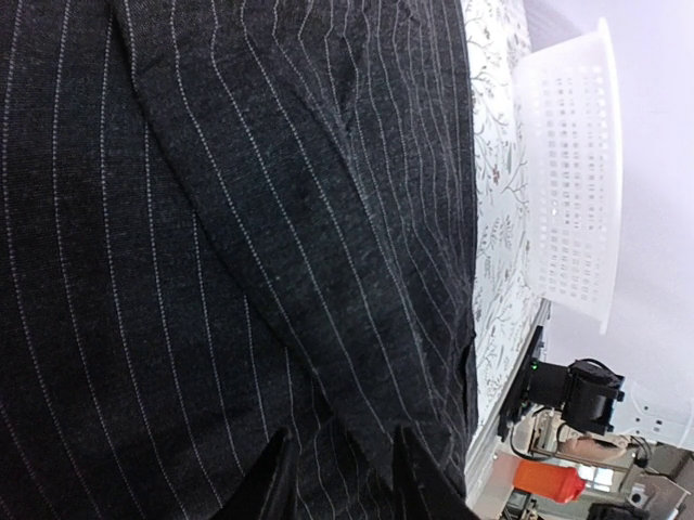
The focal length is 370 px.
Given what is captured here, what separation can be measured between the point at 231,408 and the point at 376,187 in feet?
0.30

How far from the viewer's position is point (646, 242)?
46.6cm

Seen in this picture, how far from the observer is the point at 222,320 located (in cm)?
9.7

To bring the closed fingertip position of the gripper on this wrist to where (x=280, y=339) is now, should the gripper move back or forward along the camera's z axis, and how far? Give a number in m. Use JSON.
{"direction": "forward", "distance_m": 0.018}

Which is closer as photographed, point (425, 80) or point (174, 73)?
point (174, 73)

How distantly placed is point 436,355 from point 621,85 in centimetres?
51.8

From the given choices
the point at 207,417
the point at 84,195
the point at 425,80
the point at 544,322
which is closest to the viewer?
the point at 84,195

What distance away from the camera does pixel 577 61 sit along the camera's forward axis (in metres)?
0.27

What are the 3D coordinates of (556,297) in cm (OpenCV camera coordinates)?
(24.9, 4.9, 38.2)

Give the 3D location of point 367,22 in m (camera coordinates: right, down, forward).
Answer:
(0.009, -0.092, 0.125)

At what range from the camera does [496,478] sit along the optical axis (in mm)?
481

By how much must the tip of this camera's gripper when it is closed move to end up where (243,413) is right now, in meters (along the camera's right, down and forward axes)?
(-0.031, -0.004, 0.009)

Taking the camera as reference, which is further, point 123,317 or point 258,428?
point 258,428

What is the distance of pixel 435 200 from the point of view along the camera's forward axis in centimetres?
17.3

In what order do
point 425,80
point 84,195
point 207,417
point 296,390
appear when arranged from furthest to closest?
point 425,80 > point 296,390 > point 207,417 > point 84,195

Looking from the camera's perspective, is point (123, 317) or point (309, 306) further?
point (309, 306)

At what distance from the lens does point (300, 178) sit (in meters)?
0.10

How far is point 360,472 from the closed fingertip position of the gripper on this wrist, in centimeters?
7.5

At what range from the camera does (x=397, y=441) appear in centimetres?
8.6

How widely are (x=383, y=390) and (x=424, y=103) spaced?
0.13 m

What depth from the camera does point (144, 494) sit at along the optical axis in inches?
3.04

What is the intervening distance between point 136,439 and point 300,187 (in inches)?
3.24

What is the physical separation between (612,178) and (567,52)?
0.13m

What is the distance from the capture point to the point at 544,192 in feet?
1.16

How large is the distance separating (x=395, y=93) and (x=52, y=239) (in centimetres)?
13.4

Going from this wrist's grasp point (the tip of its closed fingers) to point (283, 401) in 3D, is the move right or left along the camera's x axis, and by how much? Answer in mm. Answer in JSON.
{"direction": "left", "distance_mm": 20}

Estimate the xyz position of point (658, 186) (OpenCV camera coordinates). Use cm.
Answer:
(48.5, -10.5, 42.0)
